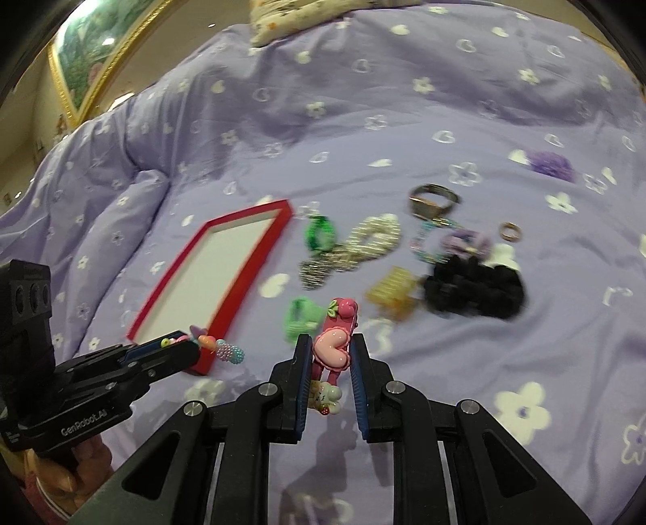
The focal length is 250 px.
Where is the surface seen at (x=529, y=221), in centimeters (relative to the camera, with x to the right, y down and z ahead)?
(22.5, -6.3, 20.6)

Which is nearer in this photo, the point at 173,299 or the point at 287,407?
the point at 287,407

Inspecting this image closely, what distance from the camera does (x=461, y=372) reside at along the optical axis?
0.469 feet

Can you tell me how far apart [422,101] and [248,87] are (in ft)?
1.325

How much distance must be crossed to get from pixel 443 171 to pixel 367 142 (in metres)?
0.186

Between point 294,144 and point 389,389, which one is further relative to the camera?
point 294,144

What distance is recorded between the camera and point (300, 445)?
0.140m

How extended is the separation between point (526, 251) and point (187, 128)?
0.818 m

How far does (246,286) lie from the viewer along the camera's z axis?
29.1cm

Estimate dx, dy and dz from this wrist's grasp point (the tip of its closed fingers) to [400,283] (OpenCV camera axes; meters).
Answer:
(0.056, -0.031, 0.063)

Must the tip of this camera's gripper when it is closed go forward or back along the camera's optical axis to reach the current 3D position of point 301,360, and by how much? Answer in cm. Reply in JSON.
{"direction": "back", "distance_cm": 2.9}

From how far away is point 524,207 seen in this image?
0.720 feet

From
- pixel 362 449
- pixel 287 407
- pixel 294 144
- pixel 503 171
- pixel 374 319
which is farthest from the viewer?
pixel 294 144

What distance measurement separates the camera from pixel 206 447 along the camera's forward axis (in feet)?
0.200

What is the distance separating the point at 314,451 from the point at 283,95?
0.640 metres

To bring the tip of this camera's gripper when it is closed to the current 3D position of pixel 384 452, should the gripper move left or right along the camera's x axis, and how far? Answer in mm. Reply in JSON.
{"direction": "right", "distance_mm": 34}

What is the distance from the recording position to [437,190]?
0.948 ft

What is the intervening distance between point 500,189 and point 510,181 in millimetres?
26

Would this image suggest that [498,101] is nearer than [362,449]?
No

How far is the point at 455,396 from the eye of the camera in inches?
5.24

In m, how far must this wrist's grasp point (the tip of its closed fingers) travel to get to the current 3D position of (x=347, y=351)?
0.014

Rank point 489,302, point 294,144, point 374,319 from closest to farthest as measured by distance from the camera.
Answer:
point 489,302, point 374,319, point 294,144

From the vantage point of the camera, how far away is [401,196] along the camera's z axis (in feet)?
1.021

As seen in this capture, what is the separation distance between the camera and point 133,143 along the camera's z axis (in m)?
0.618

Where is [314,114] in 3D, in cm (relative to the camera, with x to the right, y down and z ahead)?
(-3.1, -36.9, 47.8)

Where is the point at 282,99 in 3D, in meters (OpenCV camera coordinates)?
(-0.106, -0.415, 0.470)

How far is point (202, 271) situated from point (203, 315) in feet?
0.379
